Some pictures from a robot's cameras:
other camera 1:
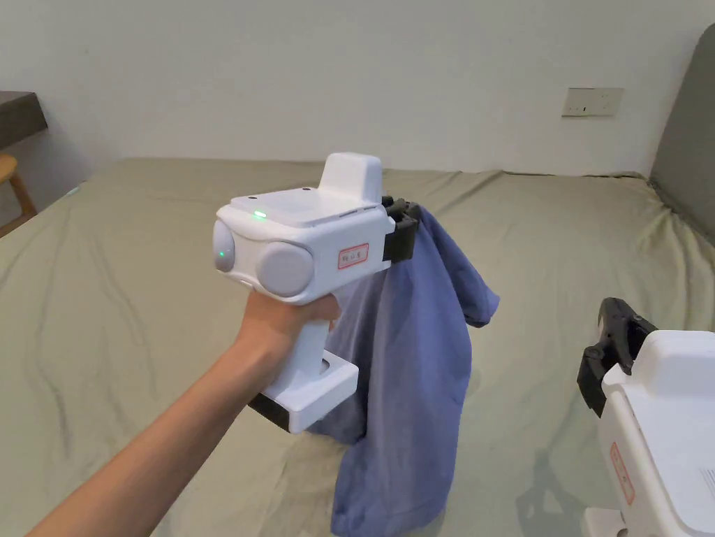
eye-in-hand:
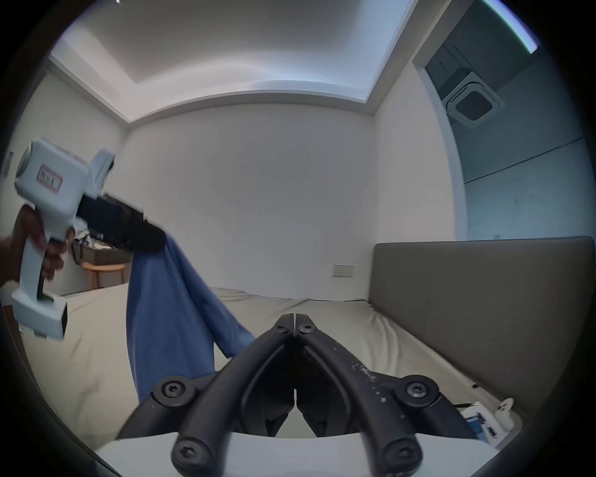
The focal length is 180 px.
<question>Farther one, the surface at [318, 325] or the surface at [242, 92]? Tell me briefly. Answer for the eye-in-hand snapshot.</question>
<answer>Farther: the surface at [242, 92]</answer>
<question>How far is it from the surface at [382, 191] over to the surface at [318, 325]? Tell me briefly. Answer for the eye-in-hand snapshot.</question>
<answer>Approximately 1.19 meters.</answer>
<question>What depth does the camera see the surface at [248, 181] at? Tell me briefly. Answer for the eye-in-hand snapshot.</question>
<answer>Maybe 1.42 meters.</answer>
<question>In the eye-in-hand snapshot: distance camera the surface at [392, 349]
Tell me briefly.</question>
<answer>Depth: 0.62 meters.</answer>
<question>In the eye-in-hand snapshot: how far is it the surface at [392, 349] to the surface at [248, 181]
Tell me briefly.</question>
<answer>It's about 1.53 meters.</answer>
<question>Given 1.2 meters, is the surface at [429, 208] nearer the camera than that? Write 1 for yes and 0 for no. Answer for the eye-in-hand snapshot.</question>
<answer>1</answer>
